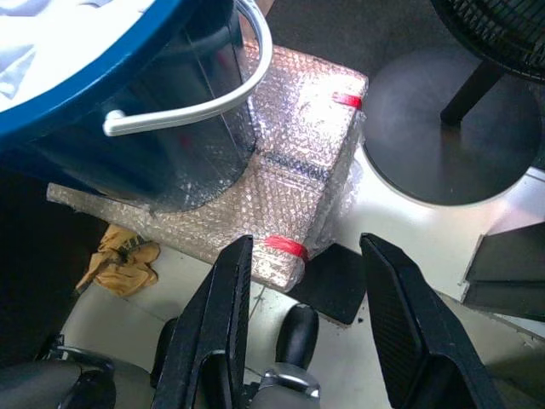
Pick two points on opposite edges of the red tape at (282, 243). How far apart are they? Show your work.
True span ≈ 6.3 cm
Opposite edges: (267, 237), (307, 254)
Span in pixels = sqrt((307 - 267)^2 + (254 - 237)^2) = 43 px
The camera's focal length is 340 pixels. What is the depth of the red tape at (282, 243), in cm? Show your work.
Distance from the camera = focal length * true span / span in pixels = 340 * 6.3 / 43 = 49.8 cm
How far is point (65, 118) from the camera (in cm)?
18.5
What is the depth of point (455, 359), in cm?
6.5
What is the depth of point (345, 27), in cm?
77.1
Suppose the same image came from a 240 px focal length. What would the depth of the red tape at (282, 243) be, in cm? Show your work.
Distance from the camera = focal length * true span / span in pixels = 240 * 6.3 / 43 = 35.2 cm
